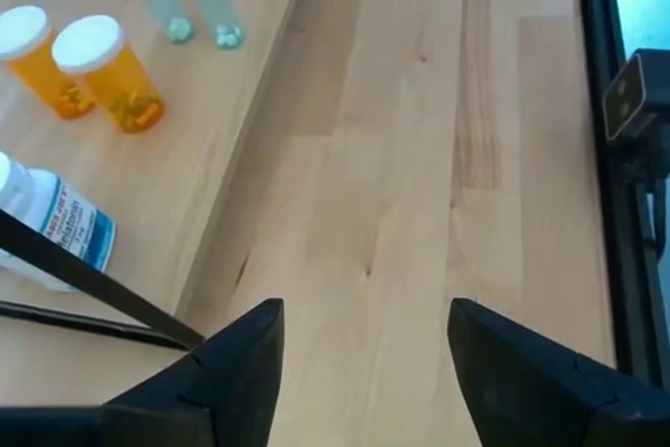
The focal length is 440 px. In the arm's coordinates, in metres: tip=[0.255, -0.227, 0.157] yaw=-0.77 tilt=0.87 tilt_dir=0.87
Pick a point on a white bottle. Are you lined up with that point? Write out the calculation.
White bottle: pixel (29, 193)
Going straight down, the gripper lands at: (370, 423)
Offset right in the image ≈ -0.163 m
Offset up in the image ≈ 0.093 m
Image right, in the arm's axes = (cos(yaw), sin(yaw)) = (cos(-0.77), sin(-0.77)) = (0.718, -0.696)
Image up, in the arm's axes = (-sin(yaw), cos(yaw)) = (0.696, 0.718)
Move = offset right · image right + offset up · image up = -0.163 · (0.718, -0.696) + 0.093 · (0.696, 0.718) = (-0.052, 0.180) m
Goal = tip + move = (0.255, -0.227) + (-0.052, 0.180) = (0.203, -0.047) m
Distance to move = √((-0.052)² + 0.180²) = 0.187 m
Lined up (within 0.02 m)? 0.187 ≥ 0.02, so no
